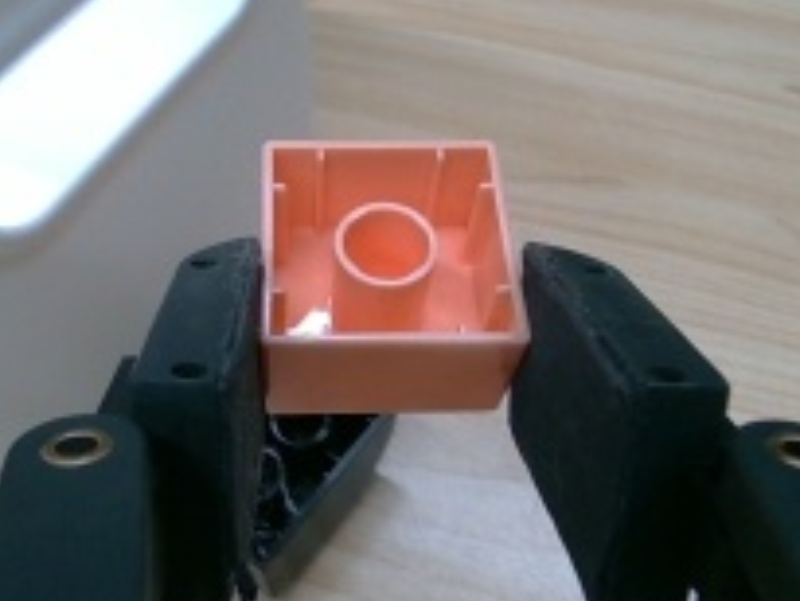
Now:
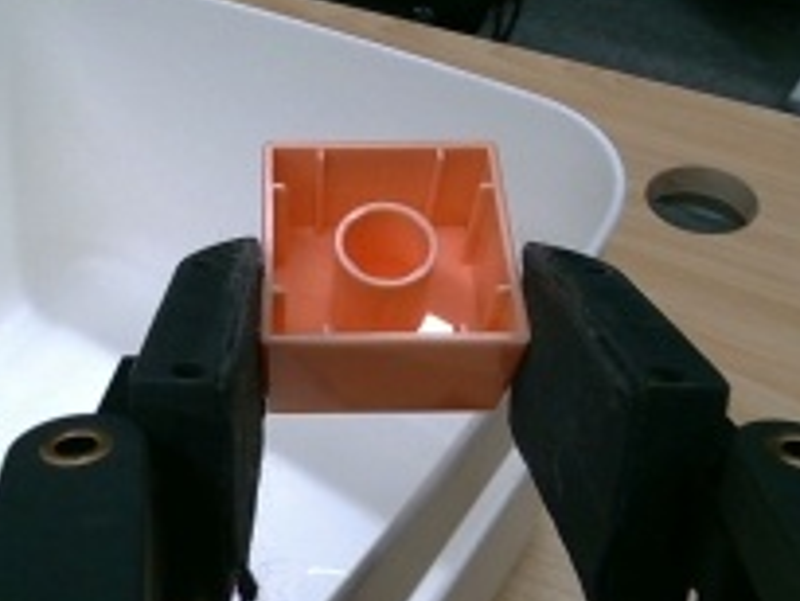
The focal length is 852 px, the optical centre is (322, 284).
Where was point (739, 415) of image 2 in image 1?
[530, 83]
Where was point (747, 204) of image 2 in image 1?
out of view
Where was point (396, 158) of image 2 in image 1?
moved
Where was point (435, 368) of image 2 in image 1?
on the gripper
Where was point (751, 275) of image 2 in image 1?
out of view
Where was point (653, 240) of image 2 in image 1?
out of view
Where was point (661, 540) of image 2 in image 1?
on the gripper
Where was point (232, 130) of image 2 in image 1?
out of view
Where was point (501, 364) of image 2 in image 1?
on the gripper
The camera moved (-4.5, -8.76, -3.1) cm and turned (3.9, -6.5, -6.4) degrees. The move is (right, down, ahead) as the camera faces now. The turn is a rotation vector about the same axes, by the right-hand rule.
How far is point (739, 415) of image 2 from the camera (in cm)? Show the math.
Match in image 1: (530, 83)
Lens distortion: small
Corrected for the turn = (530, 83) rotated by (-3.9, 6.5, 6.4) degrees = (651, 167)
Shift in y = 167 - 415 = -248 px
Pixels from centre = 167 - 284 = -117 px
Depth = (focal length * move down - pixels from centre * move ahead) / shift = (852 * (-8.76) - (-117) * (-3.1)) / (-248) = (-7463.52 - 362.7) / (-248) = -7826.22 / (-248) = 31.6 cm
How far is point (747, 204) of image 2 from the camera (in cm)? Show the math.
Match in image 1: out of view, so can't triangulate
Depth by eye: about 40.2 cm
